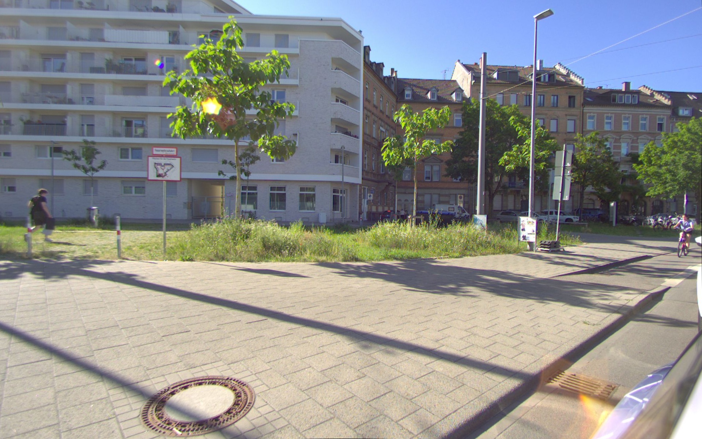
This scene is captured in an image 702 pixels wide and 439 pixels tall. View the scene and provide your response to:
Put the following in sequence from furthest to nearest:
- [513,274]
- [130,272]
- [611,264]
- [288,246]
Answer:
[611,264] > [288,246] > [513,274] > [130,272]

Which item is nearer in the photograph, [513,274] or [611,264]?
[513,274]

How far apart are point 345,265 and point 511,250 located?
7.05 m

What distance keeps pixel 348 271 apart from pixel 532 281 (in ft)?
12.6

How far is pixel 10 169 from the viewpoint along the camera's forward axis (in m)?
33.3

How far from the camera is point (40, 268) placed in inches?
275

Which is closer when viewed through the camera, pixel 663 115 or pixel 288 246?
pixel 288 246

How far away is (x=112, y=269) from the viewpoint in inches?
277

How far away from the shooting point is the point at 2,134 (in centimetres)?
3287

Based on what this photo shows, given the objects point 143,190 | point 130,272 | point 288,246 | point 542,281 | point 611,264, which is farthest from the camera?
point 143,190

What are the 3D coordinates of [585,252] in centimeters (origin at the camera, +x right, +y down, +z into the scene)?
(870, 130, 1321)

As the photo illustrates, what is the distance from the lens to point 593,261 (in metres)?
11.0

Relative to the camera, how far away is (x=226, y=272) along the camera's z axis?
23.0 ft

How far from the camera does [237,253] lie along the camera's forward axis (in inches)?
362

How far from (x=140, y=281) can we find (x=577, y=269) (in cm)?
1022

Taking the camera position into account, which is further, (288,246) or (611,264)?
(611,264)

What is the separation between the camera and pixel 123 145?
110 feet

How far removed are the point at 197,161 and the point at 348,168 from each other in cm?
1420

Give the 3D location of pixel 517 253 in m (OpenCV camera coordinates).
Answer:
(5.63, 1.21, 11.93)

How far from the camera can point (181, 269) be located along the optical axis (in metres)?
7.27

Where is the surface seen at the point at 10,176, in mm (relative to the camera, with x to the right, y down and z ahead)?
(-31302, -3515, 33831)

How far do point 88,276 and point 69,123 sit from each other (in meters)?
35.0

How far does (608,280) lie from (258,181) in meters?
30.2
